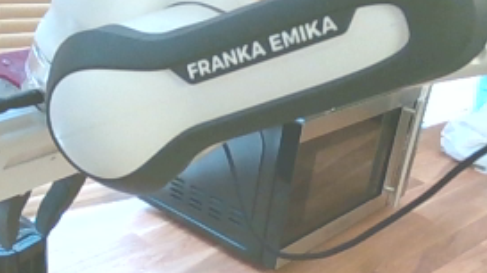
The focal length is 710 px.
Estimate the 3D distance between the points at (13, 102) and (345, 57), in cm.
27.4
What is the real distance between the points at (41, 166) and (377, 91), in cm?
32.4
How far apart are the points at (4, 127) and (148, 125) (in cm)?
17.6
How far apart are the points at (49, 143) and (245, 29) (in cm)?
26.3
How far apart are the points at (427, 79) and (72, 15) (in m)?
0.254
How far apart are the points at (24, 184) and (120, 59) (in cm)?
22.9
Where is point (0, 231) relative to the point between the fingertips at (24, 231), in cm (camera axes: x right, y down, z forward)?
-0.9, -0.2, -3.6
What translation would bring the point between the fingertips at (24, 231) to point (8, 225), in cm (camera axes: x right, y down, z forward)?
0.3, -0.7, -5.2
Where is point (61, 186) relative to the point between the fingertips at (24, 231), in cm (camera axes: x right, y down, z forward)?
4.1, -4.2, -1.9
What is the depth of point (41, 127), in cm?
53.1
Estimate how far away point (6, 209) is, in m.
0.607
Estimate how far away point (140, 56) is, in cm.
37.8
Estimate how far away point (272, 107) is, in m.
0.361
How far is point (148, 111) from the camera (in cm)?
38.2
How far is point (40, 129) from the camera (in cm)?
53.1
